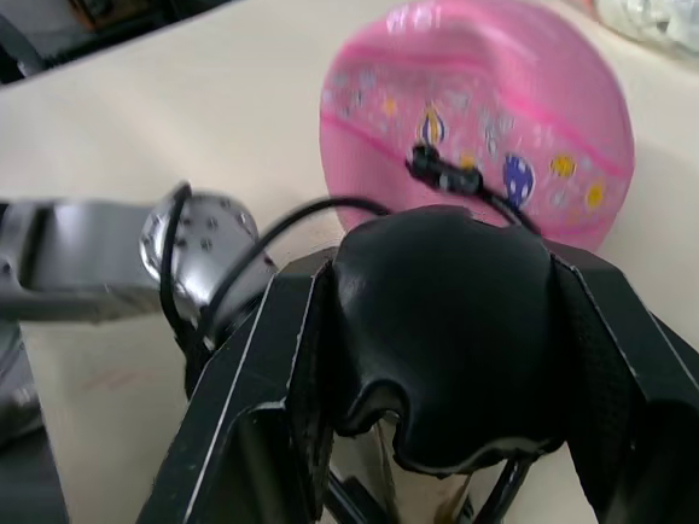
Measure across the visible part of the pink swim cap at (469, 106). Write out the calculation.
Physical size: about 16.9 cm
Edges: (326, 78), (632, 139)
Size in pixels = sqrt((632 - 326)^2 + (139 - 78)^2) = 312 px
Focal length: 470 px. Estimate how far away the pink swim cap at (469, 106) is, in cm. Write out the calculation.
Depth = focal length * physical size / size in pixels = 470 * 16.9 / 312 = 25.5 cm
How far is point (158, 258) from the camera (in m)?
0.226
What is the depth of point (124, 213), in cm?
24.3
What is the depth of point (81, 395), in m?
0.292
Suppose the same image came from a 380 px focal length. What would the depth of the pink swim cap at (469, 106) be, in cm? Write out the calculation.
Depth = focal length * physical size / size in pixels = 380 * 16.9 / 312 = 20.6 cm
